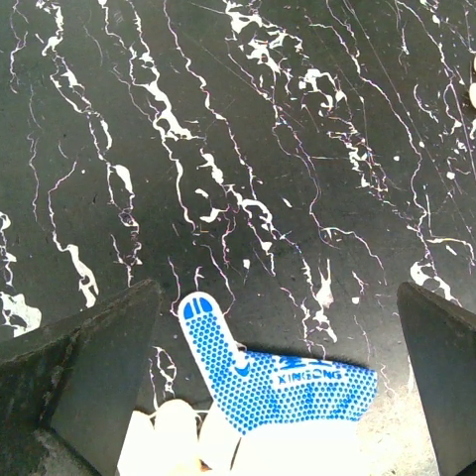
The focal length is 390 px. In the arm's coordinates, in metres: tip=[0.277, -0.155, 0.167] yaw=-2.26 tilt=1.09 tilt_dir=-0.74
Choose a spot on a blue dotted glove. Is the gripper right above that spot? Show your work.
Blue dotted glove: pixel (260, 389)
Going straight down, the gripper lands at: (261, 309)
Offset right in the image ≈ -0.001 m
Offset up in the image ≈ -0.057 m
Image right, in the arm's axes = (cos(yaw), sin(yaw)) = (cos(-2.26), sin(-2.26)) = (-0.636, -0.772)
Image up, in the arm's axes = (-sin(yaw), cos(yaw)) = (0.772, -0.636)
Move = offset right × image right + offset up × image up = -0.001 × (-0.636, -0.772) + (-0.057) × (0.772, -0.636) = (-0.043, 0.037) m
Target = tip + move = (0.277, -0.155) + (-0.043, 0.037) = (0.234, -0.118) m
Distance to move = √((-0.043)² + 0.037²) = 0.057 m
Lined up (within 0.02 m)? 0.057 ≥ 0.02, so no
